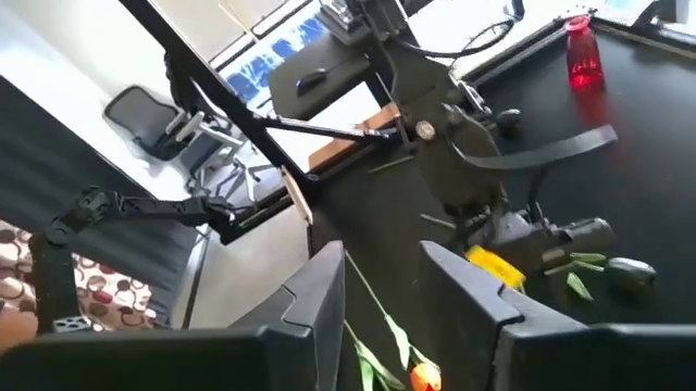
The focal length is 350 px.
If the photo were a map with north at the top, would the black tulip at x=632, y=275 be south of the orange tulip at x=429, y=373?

no

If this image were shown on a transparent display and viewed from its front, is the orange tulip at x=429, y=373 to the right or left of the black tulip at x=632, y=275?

left

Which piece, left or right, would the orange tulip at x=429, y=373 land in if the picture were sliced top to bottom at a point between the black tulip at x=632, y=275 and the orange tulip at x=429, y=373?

left

